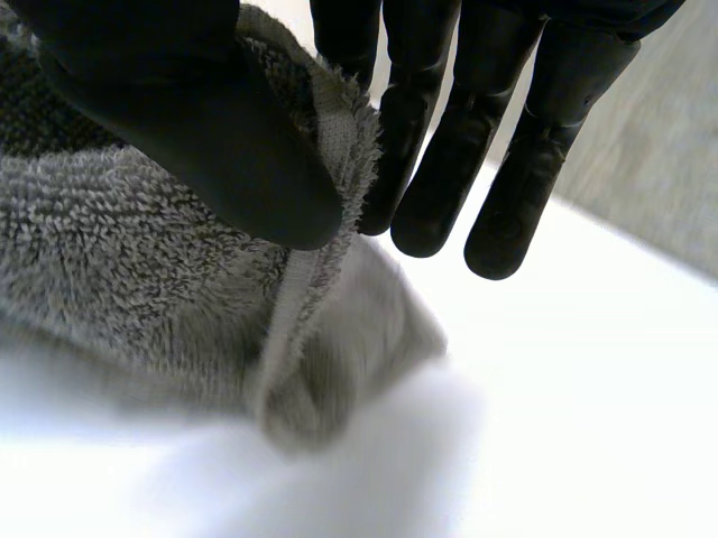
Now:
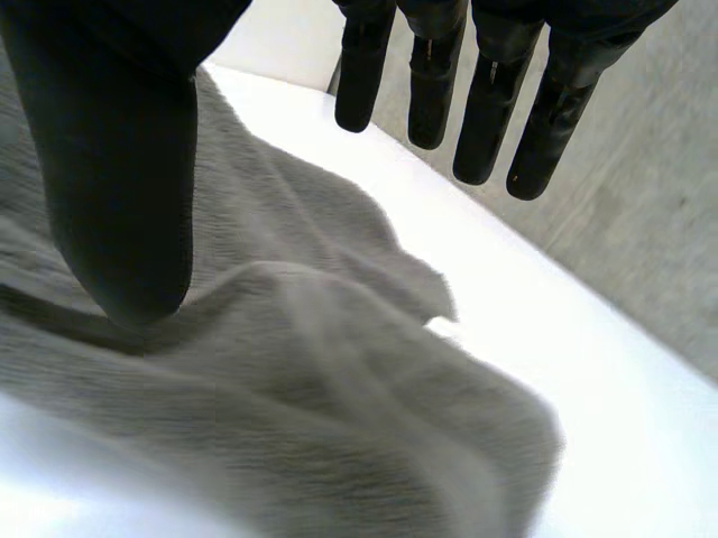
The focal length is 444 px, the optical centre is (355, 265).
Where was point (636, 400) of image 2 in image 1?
[707, 341]
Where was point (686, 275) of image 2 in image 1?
out of view
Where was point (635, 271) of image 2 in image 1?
[674, 209]
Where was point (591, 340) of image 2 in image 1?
[645, 286]
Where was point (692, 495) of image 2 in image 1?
out of view
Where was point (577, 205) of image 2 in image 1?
[602, 150]
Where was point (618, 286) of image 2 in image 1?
[657, 227]
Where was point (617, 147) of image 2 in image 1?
[639, 82]
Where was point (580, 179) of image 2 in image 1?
[602, 122]
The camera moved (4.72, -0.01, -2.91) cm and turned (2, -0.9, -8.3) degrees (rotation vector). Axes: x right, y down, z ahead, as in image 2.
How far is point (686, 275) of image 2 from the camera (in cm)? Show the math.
In image 1: out of view, so can't triangulate
Estimated depth ≈ 53.0 cm
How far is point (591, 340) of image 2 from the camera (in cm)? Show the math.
In image 1: (645, 286)
Lens distortion: small
Without the rotation = (645, 286) rotated by (-2, 0.9, 8.3) degrees = (649, 345)
Shift in x = 649 - 591 = 58 px
Pixels from centre = 649 - 355 = 294 px
Depth = (focal length · move right - pixels from centre · move ahead) / shift = (444 · 4.72 - 294 · (-2.91)) / 58 = (2095.68 - (-855.54)) / 58 = 2951.22 / 58 = 50.9 cm
